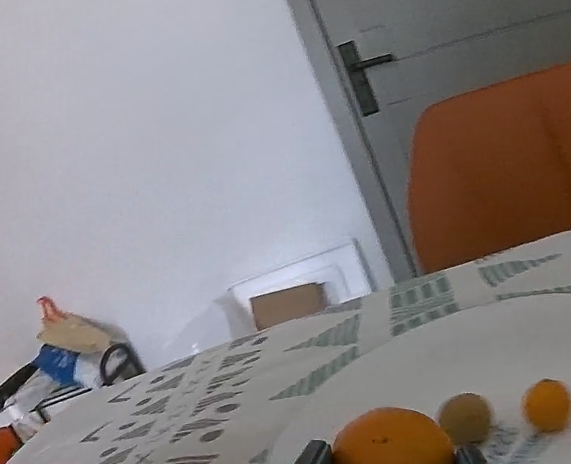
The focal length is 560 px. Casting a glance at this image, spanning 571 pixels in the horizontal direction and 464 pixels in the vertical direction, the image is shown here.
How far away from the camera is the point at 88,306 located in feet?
6.804

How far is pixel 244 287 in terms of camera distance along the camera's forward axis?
1.908 m

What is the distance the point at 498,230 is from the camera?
0.708 m

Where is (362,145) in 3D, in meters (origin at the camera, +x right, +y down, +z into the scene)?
(0.232, -0.269, 1.724)

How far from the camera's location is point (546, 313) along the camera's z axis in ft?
0.959

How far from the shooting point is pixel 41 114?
194.7 centimetres

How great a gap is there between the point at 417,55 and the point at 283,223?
680 millimetres

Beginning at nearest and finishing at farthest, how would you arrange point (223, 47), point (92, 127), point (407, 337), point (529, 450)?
point (529, 450), point (407, 337), point (223, 47), point (92, 127)

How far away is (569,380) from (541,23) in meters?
1.585

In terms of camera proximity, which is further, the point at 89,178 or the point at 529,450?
the point at 89,178

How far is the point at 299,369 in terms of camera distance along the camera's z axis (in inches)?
17.67

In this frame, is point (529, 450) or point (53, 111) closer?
point (529, 450)

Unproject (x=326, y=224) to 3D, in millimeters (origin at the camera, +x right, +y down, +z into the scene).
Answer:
(131, -23, 1808)

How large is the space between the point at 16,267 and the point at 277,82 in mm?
1268

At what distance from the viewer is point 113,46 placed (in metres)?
1.833

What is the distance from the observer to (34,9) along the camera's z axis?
186.3 cm

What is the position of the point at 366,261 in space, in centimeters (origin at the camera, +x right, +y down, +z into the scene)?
(26.1, 9.3, 180.6)

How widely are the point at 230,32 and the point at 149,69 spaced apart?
0.304 m

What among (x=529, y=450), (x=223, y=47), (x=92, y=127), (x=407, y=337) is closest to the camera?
(x=529, y=450)

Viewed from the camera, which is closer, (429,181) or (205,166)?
(429,181)

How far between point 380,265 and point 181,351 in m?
0.710

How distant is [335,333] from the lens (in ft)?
1.599

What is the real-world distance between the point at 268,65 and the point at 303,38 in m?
0.140
